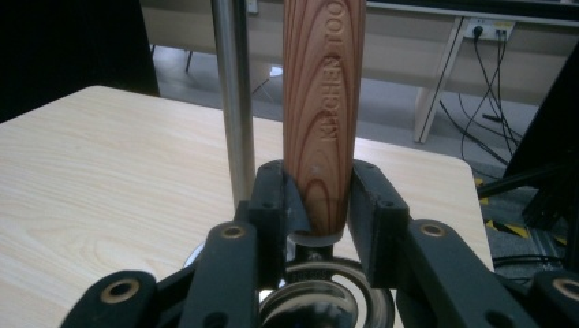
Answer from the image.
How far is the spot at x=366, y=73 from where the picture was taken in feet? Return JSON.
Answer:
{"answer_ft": 5.3}
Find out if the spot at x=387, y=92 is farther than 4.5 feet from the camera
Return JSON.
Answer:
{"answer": true}
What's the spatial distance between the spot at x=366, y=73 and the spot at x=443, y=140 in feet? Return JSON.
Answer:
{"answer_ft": 2.3}
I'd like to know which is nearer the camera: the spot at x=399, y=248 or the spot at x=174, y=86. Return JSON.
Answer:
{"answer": "spot at x=399, y=248"}
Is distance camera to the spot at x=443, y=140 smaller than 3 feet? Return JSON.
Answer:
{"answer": false}
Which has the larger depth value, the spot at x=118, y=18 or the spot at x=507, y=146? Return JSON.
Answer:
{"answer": "spot at x=507, y=146"}
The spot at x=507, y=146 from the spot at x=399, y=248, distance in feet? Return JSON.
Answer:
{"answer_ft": 7.1}
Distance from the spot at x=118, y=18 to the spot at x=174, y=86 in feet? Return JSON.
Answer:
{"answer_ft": 2.8}
